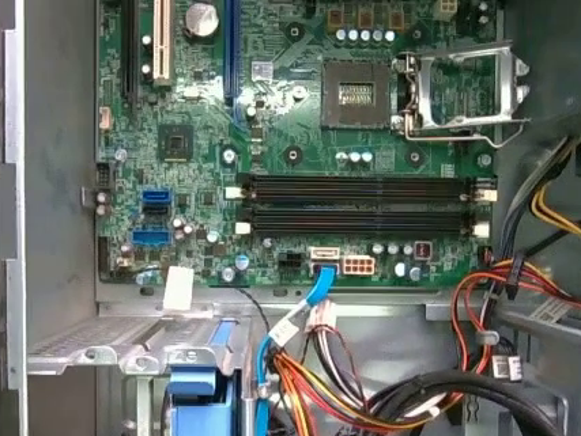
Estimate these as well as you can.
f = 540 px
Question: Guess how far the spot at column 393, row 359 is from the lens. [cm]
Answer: 35.0 centimetres

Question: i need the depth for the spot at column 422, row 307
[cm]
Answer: 35.2 centimetres

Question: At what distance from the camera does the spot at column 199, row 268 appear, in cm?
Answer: 33.4 centimetres

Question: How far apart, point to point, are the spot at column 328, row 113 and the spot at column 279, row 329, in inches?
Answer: 5.5 inches

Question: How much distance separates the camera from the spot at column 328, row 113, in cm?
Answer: 34.3 centimetres

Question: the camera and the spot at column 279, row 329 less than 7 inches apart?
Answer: no

